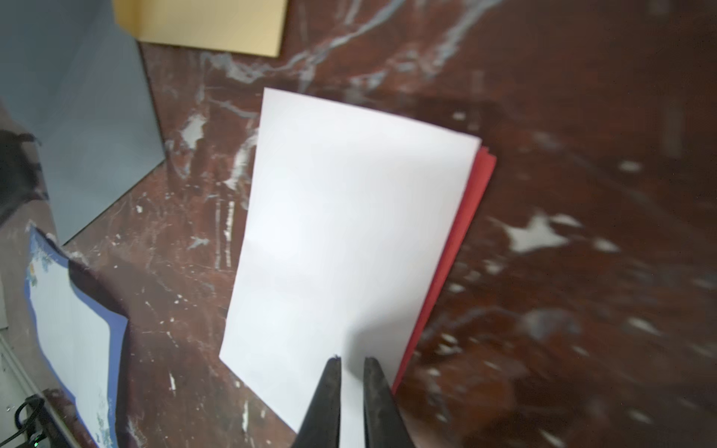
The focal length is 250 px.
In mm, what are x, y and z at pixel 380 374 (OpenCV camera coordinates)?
(10, 45, 83)

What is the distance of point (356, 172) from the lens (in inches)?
3.48

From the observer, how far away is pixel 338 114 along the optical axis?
9.0 cm

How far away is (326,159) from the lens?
9.4 centimetres

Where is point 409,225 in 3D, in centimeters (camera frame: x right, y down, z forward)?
(1.9, 0.0, 8.2)

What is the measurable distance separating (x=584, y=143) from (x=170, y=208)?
190 millimetres

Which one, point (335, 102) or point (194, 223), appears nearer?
point (335, 102)

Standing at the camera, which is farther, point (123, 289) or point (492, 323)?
point (123, 289)

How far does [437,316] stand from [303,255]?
2.18 inches

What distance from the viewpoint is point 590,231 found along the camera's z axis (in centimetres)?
6.3

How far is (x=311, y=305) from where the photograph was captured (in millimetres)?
105

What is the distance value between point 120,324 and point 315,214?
206mm

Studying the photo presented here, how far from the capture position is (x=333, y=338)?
0.10 metres

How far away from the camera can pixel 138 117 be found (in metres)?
0.16

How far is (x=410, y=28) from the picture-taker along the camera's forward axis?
0.08 m

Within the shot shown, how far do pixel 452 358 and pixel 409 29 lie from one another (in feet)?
0.32

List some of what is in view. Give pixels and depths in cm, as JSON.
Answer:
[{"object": "folded letter paper", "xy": [349, 233], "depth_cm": 9.3}]

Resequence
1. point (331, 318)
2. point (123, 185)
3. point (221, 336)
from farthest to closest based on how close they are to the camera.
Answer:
point (123, 185), point (221, 336), point (331, 318)
